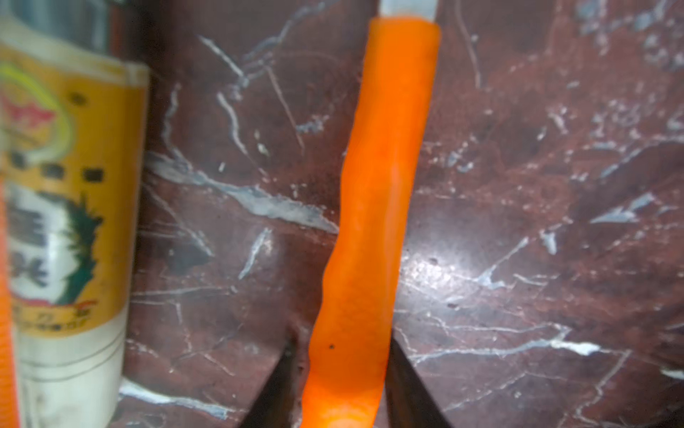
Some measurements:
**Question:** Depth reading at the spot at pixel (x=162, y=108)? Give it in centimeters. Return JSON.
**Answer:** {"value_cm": 6.2}

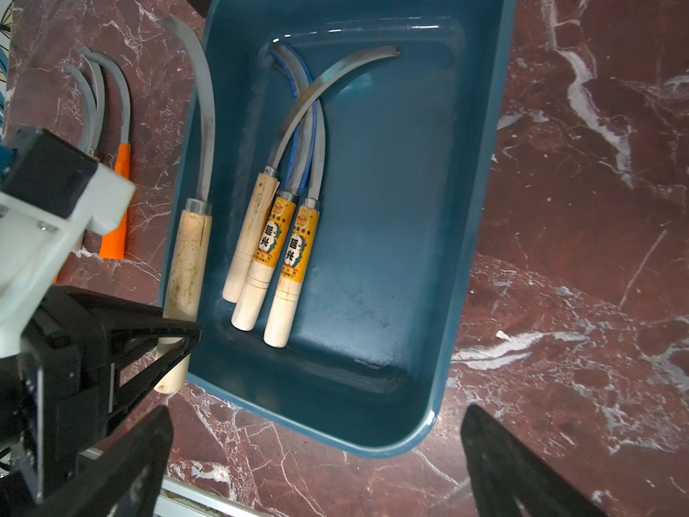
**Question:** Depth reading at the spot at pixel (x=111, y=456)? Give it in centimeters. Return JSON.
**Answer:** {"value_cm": 6.6}

